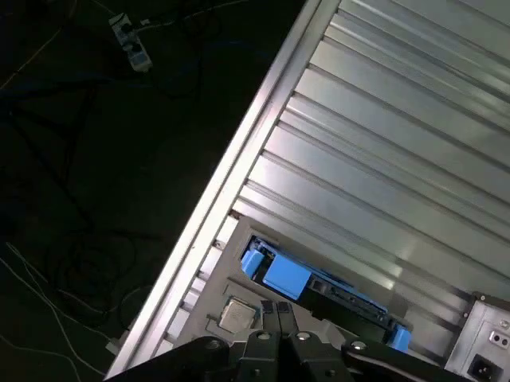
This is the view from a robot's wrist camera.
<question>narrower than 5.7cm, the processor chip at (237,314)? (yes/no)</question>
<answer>yes</answer>
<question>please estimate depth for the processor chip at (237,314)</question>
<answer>33.8cm from the camera.</answer>
